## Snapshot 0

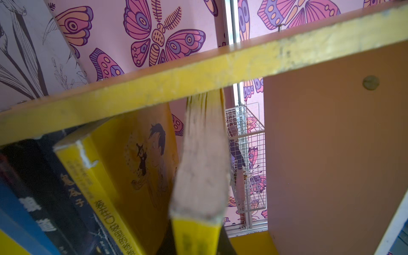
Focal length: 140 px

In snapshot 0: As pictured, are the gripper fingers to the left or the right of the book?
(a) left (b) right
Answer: b
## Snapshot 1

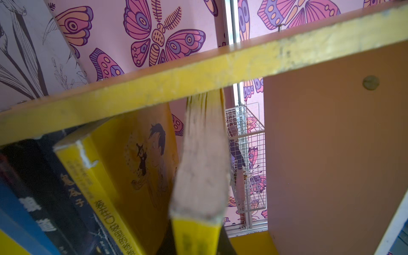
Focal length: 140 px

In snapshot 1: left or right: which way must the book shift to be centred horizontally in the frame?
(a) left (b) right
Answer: b
